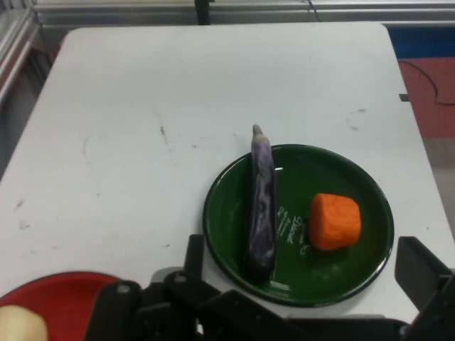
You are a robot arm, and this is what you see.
eggplant pixel: (260, 203)
pixel of the red plate: (68, 295)
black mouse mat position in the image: Not visible
the orange block measured width: 5.9 cm
